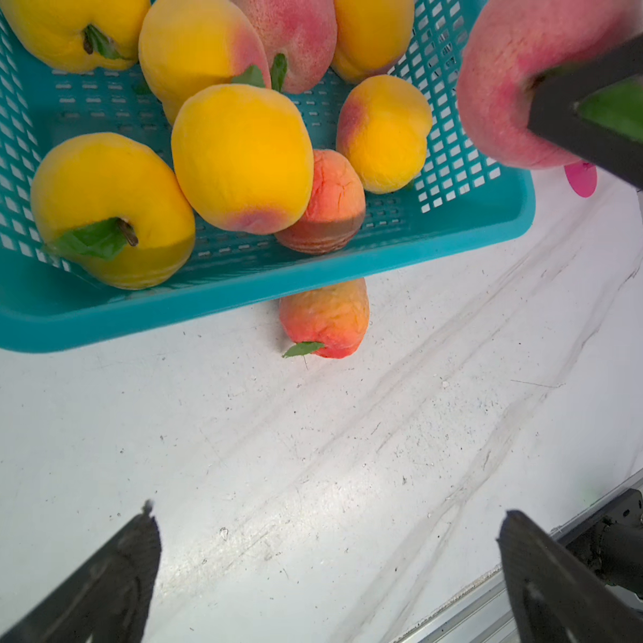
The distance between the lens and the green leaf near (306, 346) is 25.8 centimeters.
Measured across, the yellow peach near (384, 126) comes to 6.9 centimeters.
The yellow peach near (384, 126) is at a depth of 26.6 centimeters.
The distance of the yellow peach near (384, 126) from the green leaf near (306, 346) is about 16.3 centimeters.
